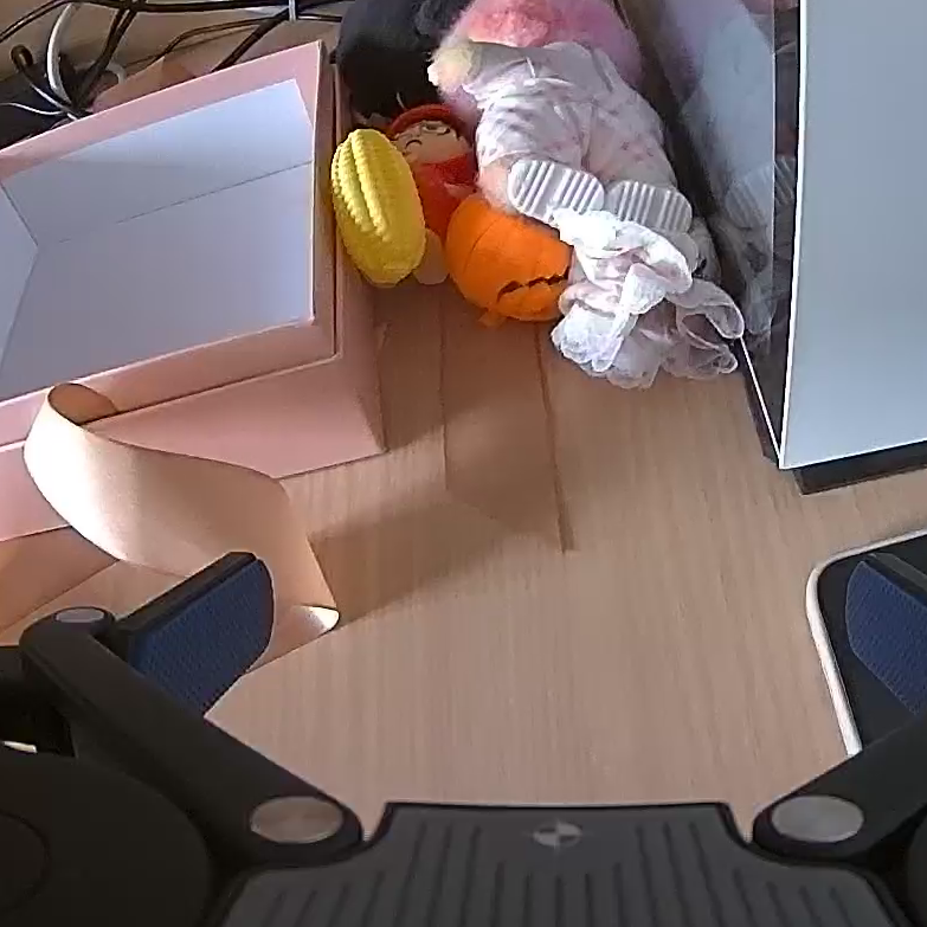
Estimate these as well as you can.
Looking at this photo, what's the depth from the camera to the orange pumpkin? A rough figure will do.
30 cm
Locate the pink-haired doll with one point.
x=557, y=108
